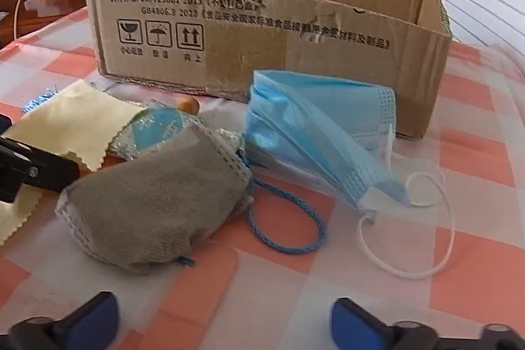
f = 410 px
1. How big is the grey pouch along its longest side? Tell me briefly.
Somewhere around 8.7 cm.
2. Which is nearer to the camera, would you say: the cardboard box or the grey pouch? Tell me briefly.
the grey pouch
